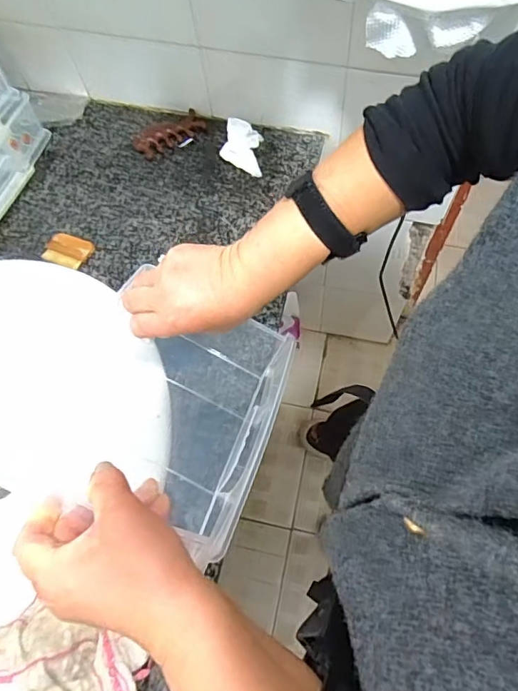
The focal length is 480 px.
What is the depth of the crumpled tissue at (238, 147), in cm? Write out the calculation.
Endpoints: (228, 118), (260, 177)
True size: about 9.9 cm
Size in the image = sqrt((260 - 228)^2 + (177 - 118)^2) = 67 px
Depth = focal length * true size / size in the image = 480 * 9.9 / 67 = 70.9 cm
